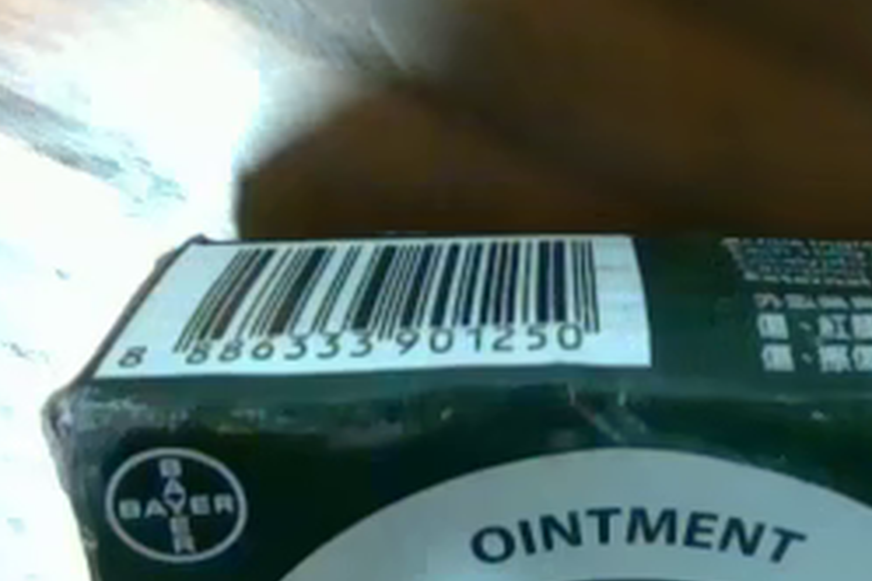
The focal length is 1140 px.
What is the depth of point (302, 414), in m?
0.061
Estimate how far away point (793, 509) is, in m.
0.062
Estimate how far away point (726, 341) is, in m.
0.065
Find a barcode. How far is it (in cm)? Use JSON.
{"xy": [397, 302], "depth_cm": 6.9}
